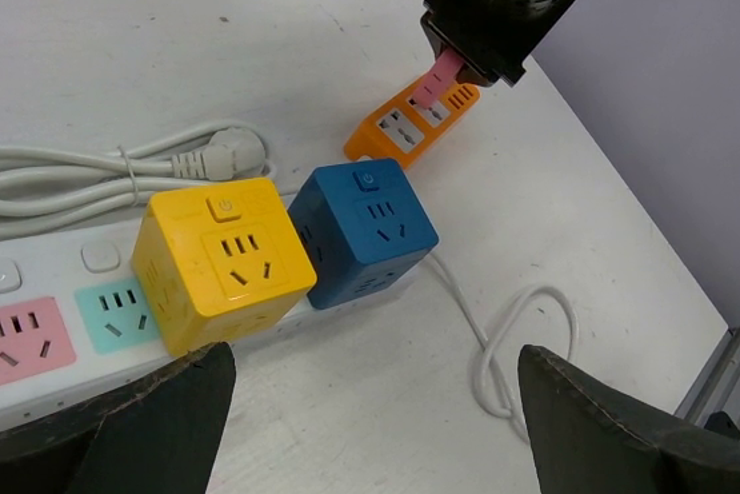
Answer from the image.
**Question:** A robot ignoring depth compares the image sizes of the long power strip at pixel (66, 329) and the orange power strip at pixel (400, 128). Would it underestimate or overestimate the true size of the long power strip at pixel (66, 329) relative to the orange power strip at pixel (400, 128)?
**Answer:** overestimate

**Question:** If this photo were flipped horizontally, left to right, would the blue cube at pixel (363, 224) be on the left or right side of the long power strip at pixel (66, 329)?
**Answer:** left

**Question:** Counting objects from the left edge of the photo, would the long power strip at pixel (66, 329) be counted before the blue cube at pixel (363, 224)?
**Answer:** yes

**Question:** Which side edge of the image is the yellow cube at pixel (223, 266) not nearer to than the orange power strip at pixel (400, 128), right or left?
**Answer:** right

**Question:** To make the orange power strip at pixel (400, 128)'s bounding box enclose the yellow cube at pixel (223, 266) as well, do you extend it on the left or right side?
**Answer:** left

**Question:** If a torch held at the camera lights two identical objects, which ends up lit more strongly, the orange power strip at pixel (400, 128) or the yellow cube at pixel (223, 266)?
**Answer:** the yellow cube

